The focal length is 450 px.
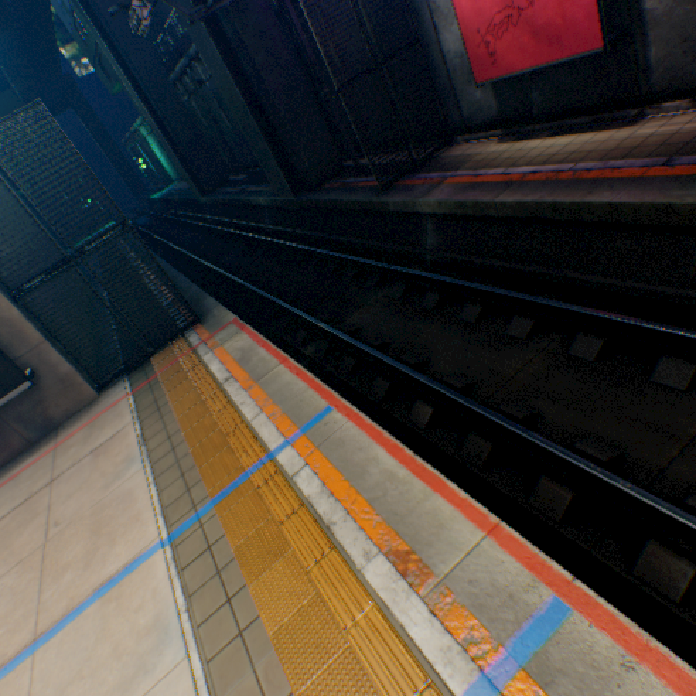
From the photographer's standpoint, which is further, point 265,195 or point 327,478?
point 265,195

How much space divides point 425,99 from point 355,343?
6729 mm

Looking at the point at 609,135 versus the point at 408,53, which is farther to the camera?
the point at 408,53

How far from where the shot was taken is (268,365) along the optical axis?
22.7 ft

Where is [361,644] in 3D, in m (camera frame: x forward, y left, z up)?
(3.28, -0.07, -2.06)

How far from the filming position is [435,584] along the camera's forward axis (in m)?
3.42

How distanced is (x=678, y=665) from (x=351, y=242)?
11.3 meters

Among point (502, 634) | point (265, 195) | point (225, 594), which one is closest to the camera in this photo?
point (502, 634)

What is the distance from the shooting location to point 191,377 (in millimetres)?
7701

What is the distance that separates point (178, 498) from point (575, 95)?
9616 mm

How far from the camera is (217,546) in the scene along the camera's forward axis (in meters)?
4.52

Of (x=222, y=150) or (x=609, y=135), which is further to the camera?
(x=222, y=150)

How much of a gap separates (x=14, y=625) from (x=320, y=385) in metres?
4.32

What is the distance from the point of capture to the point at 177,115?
23.4 meters

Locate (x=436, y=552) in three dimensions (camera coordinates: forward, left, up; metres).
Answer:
(3.60, -0.65, -1.55)

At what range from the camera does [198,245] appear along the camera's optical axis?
21862 mm

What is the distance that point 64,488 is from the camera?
260 inches

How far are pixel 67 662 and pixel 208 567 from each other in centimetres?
153

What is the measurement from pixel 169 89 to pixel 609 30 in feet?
73.4

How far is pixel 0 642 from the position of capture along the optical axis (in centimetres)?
469

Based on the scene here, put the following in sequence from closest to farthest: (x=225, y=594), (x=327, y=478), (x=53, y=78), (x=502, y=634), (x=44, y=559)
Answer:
(x=502, y=634)
(x=225, y=594)
(x=327, y=478)
(x=44, y=559)
(x=53, y=78)

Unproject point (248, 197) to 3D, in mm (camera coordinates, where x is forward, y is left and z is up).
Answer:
(19012, 4382, 6541)

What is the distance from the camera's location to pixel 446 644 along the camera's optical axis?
3088 mm
